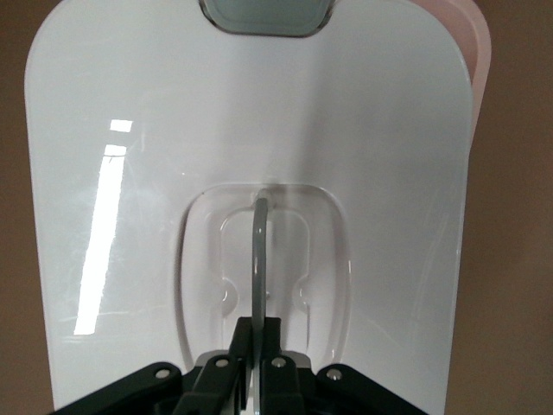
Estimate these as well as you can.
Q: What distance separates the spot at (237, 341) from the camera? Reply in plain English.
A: Looking through the camera, the spot at (237, 341) is about 13.6 cm away.
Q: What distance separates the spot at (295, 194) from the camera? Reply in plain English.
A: Looking through the camera, the spot at (295, 194) is about 18.4 cm away.
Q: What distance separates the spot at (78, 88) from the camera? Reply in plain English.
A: Looking through the camera, the spot at (78, 88) is about 16.3 cm away.
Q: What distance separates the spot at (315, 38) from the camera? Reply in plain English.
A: Looking through the camera, the spot at (315, 38) is about 16.9 cm away.
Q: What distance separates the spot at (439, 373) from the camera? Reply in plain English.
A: Looking through the camera, the spot at (439, 373) is about 20.3 cm away.
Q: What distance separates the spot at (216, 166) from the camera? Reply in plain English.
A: Looking through the camera, the spot at (216, 166) is about 17.9 cm away.
